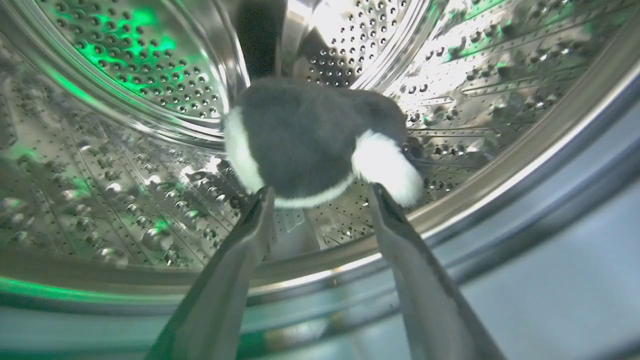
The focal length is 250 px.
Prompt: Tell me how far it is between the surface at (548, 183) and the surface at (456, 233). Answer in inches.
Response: Roughly 2.0 in.

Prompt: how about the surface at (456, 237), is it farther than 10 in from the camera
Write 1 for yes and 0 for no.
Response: 0

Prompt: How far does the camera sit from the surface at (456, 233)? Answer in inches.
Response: Depth: 5.5 in.

